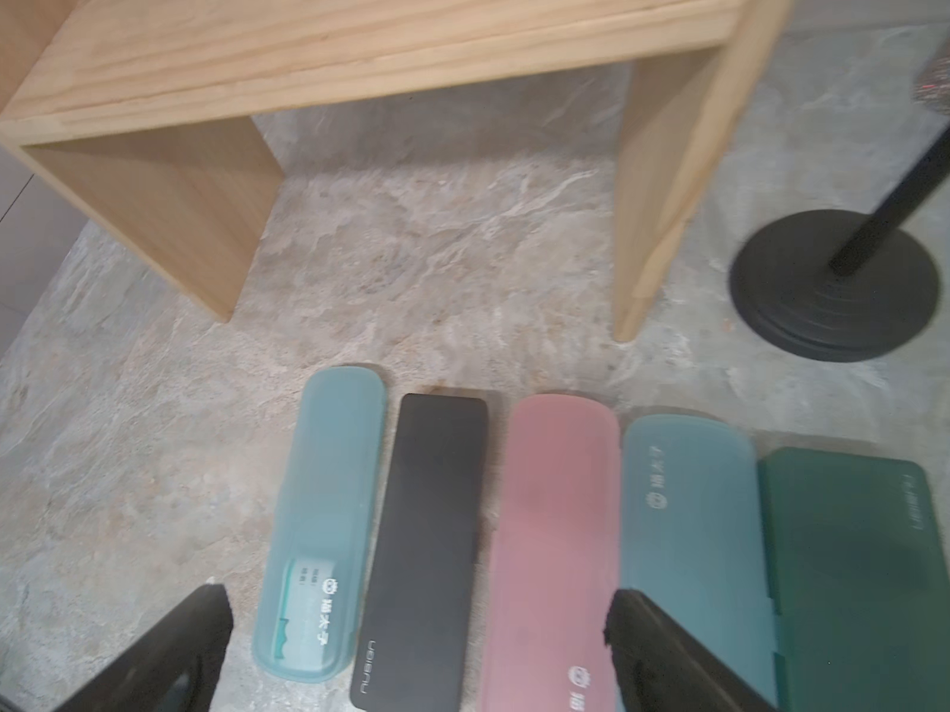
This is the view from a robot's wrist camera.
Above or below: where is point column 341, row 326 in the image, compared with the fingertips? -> above
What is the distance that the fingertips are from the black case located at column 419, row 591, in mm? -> ~195 mm
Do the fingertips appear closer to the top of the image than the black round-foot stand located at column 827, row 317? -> no
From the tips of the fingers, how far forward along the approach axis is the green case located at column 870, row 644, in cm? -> ~6.5 cm
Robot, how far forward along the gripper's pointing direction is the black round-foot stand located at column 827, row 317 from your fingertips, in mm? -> ~197 mm
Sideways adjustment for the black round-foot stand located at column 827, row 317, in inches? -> right by 10.8 in
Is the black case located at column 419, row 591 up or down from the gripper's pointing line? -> down
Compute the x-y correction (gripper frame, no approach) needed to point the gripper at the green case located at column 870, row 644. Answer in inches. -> right by 9.1 in and down by 4.6 in
